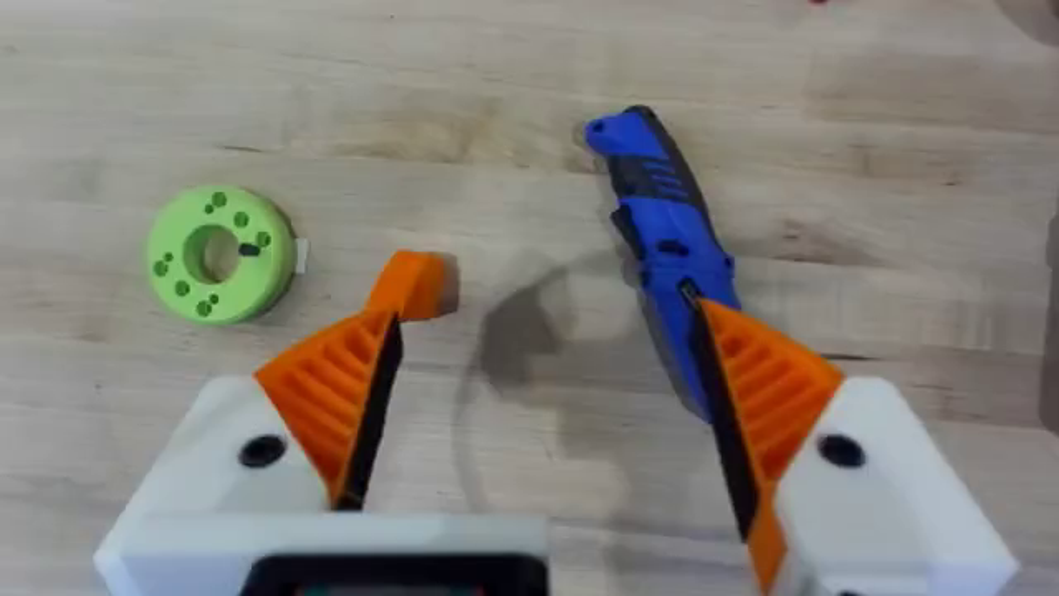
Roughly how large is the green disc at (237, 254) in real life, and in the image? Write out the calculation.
Physical span ≈ 9.2 cm
Opposite edges: (146, 254), (295, 254)
Span in pixels = 295 − 146 = 149 px
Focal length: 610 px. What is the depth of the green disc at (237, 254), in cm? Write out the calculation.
Depth = focal length × physical span / span in pixels = 610 × 9.2 / 149 = 37.7 cm
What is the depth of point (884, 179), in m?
0.38
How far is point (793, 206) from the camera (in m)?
0.39
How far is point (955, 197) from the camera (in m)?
0.38
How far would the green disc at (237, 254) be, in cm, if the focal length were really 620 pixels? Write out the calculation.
Depth = focal length × physical span / span in pixels = 620 × 9.2 / 149 = 38.3 cm
